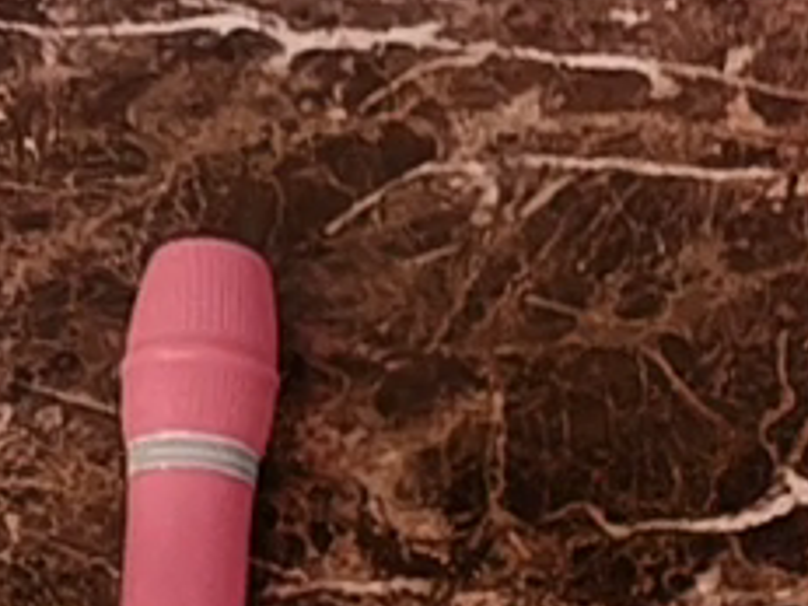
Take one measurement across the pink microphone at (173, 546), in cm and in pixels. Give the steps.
Actual span ≈ 3.4 cm
Endpoints: (123, 545), (249, 549)
Span in the image = √((249 - 123)² + (549 - 545)²) = 126 px
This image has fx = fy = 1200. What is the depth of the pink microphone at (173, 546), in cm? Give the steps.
Distance = focal length × actual span / span in the image = 1200 × 3.4 / 126 = 32.4 cm
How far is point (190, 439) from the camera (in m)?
0.31
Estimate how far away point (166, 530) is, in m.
0.30
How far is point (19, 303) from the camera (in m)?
0.38
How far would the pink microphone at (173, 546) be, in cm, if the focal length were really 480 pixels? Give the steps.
Distance = focal length × actual span / span in the image = 480 × 3.4 / 126 = 13.0 cm
